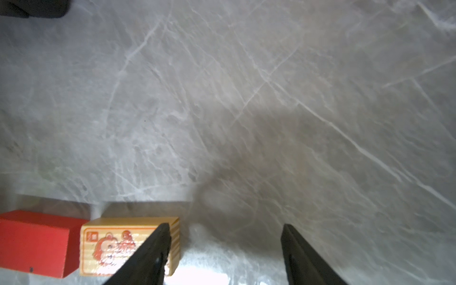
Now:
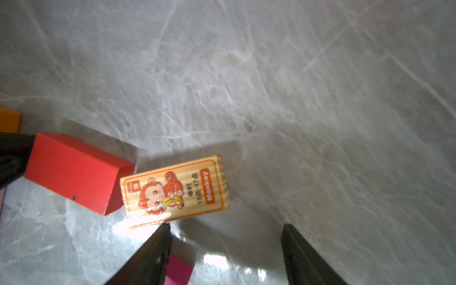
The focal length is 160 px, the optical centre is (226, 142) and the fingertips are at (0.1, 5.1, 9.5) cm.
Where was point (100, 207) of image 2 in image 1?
[57, 271]
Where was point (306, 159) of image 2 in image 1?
[244, 199]
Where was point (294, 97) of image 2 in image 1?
[227, 145]
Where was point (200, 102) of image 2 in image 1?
[148, 160]
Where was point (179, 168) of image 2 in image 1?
[136, 229]
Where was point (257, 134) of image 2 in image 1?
[200, 182]
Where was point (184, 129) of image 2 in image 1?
[136, 186]
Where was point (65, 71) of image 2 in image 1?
[22, 146]
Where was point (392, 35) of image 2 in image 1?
[298, 86]
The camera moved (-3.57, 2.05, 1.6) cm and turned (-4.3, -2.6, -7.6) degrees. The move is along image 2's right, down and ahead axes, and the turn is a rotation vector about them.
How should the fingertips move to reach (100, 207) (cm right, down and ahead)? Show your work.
Match in image 1: (57, 271)
Lens distortion: small
Without the rotation = (57, 271) rotated by (4.3, 2.6, 7.6) degrees = (66, 227)
Disparity in x = 66 - 100 = -34 px
Pixels from centre = 66 - 226 = -160 px
Depth = (focal length · move right - pixels from centre · move ahead) / disparity = (160 · (-3.57) - (-160) · 1.6) / (-34) = (-571.2 - (-256)) / (-34) = -315.2 / (-34) = 9.3 cm
Right of the camera ≈ -7.3 cm
Down from the camera ≈ 3.5 cm
Offset = (right, down, depth) - fingertips = (-7.3, 3.5, 9.3) - (0.1, 5.1, 9.5) = (-7.4, -1.6, -0.2) cm
Would the fingertips close on that exact spot? no
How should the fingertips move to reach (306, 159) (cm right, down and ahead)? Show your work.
Match in image 1: (244, 199)
Lens distortion: small
Without the rotation = (244, 199) rotated by (4.3, 2.6, 7.6) degrees = (244, 188)
Disparity in x = 244 - 306 = -62 px
Pixels from centre = 244 - 226 = 18 px
Depth = (focal length · move right - pixels from centre · move ahead) / disparity = (160 · (-3.57) - 18 · 1.6) / (-62) = (-571.2 - 28.8) / (-62) = -600 / (-62) = 9.7 cm
Right of the camera = (x - centre x) · depth / focal length = (306 - 226) · 9.7 / 160 = 4.8 cm
Down from the camera = (y - centre y) · depth / focal length = (159 - 142) · 9.7 / 160 = 1.0 cm
Offset = (right, down, depth) - fingertips = (4.8, 1.0, 9.7) - (0.1, 5.1, 9.5) = (4.7, -4.1, 0.2) cm
Would the fingertips close on that exact spot? no
